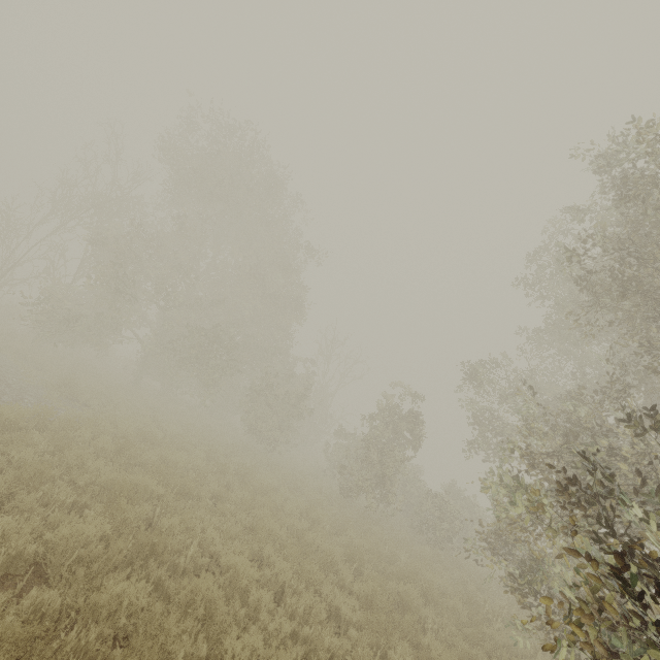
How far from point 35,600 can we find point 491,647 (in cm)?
879

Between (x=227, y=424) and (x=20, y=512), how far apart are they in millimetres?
17272

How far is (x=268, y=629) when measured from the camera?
4797mm

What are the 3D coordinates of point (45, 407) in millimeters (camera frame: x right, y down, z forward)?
(-7352, 2015, 8539)

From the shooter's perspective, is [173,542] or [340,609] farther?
[340,609]

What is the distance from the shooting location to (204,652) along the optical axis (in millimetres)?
3830

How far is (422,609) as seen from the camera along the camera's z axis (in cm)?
771

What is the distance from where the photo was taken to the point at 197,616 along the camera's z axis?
177 inches

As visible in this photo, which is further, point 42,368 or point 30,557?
point 42,368

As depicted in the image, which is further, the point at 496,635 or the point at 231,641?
the point at 496,635

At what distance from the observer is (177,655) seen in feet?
11.6

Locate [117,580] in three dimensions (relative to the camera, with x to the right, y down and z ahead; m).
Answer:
(-2.72, 3.20, 4.22)

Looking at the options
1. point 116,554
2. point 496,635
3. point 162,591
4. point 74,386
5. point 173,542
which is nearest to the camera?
point 116,554

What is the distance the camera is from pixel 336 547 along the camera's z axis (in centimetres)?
888

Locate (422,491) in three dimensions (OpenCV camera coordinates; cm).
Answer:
(572, 1000, 2045)

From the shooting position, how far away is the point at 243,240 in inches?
880

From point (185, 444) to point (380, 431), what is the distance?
8.23m

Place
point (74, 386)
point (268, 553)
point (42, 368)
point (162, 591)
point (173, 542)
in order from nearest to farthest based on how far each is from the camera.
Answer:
point (162, 591), point (173, 542), point (268, 553), point (74, 386), point (42, 368)

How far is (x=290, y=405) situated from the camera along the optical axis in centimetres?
1984

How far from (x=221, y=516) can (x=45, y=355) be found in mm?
15840

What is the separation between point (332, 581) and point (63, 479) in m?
6.05

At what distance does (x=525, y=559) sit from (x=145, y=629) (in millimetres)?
9292

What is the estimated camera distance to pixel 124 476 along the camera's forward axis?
6719 millimetres
